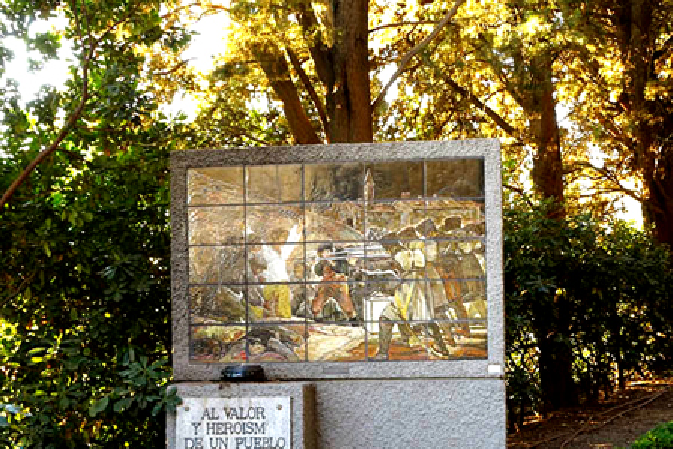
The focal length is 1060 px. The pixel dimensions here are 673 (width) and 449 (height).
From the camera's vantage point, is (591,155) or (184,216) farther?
(591,155)

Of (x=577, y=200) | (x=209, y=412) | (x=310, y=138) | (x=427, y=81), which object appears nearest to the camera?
(x=209, y=412)

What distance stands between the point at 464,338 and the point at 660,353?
344 inches

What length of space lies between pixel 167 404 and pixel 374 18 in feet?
29.7

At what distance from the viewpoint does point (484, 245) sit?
6.39m

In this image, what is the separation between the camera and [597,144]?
584 inches

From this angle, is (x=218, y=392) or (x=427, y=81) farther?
(x=427, y=81)

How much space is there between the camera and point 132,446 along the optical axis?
271 inches

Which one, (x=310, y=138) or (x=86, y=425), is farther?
(x=310, y=138)

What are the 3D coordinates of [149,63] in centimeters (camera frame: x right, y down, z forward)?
(-189, -163, 1084)

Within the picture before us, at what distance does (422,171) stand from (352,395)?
143cm

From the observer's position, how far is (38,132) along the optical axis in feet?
22.4

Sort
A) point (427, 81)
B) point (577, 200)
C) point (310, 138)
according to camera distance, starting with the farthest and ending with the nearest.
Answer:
point (577, 200) > point (427, 81) > point (310, 138)

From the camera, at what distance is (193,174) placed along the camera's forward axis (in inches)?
262

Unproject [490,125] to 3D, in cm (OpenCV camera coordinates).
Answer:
(206, -132, 1413)

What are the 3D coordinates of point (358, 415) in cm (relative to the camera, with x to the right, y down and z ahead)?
(13, 114, 628)

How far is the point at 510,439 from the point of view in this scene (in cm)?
993

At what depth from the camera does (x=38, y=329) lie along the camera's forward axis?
271 inches

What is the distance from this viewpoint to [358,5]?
10.1m

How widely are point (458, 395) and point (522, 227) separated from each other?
4.96 metres

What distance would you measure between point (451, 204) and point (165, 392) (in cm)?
205

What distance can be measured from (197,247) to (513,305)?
4.41m

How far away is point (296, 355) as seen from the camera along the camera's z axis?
6487 mm
